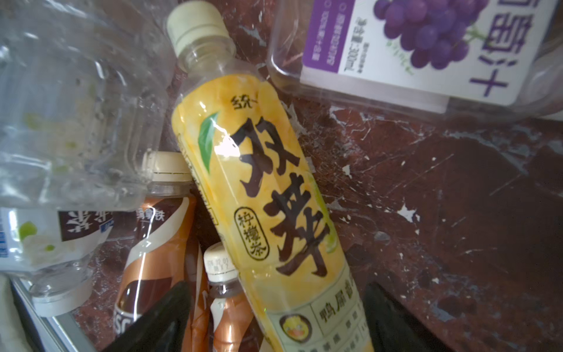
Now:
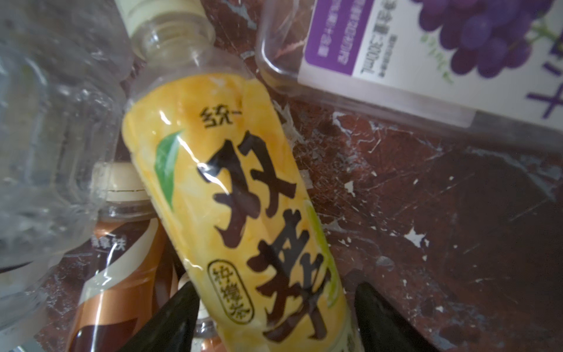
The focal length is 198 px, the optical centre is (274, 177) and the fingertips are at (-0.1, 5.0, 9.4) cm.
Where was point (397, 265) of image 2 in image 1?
[393, 240]
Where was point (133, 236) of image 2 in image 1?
[170, 210]
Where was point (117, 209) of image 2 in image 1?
[158, 188]
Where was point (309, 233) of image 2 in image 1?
[310, 194]
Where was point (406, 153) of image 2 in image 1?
[393, 139]
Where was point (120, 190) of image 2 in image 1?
[161, 172]
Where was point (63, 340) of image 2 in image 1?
[98, 319]
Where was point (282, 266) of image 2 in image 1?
[290, 212]
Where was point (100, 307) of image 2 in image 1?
[142, 266]
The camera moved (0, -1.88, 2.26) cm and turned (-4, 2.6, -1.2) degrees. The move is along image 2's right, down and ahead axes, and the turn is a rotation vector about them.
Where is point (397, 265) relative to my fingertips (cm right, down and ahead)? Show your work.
Match in image 1: (393, 240)
Lens distortion: small
With the camera's turn undone = (393, 240) rotated by (4, -2.6, 1.2) degrees = (378, 226)
Shift in y = 226 − 265 = -39 px
Pixels from centre = 226 − 177 = 49 px
Depth = (focal length × move down − pixels from centre × move ahead) ÷ shift = (198 × (-1.88) − 49 × 2.26) ÷ (-39) = (-372.24 − 110.74) ÷ (-39) = -482.98 ÷ (-39) = 12.4 cm
Right of the camera ≈ 7.7 cm
Down from the camera ≈ 5.2 cm
From the fingertips = (right, down, depth) − fingertips = (7.7, 5.2, 12.4) − (-0.1, 5.0, 9.4) = (7.8, 0.2, 3.0) cm
Would closing now pinch that exact spot? no
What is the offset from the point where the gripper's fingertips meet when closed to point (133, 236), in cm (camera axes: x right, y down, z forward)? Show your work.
Match in image 1: (170, 210)
Lens distortion: small
With the camera's turn undone = (170, 210) rotated by (4, -2.6, 1.2) degrees = (159, 194)
Shift in y = 194 − 236 = -42 px
Pixels from centre = 194 − 177 = 17 px
Depth = (focal length × move down − pixels from centre × move ahead) ÷ shift = (198 × (-1.88) − 17 × 2.26) ÷ (-42) = (-372.24 − 38.42) ÷ (-42) = -410.66 ÷ (-42) = 9.8 cm
Right of the camera ≈ -6.9 cm
Down from the camera ≈ 2.7 cm
From the fingertips = (right, down, depth) − fingertips = (-6.9, 2.7, 9.8) − (-0.1, 5.0, 9.4) = (-6.8, -2.3, 0.4) cm
Would closing now pinch that exact spot? no
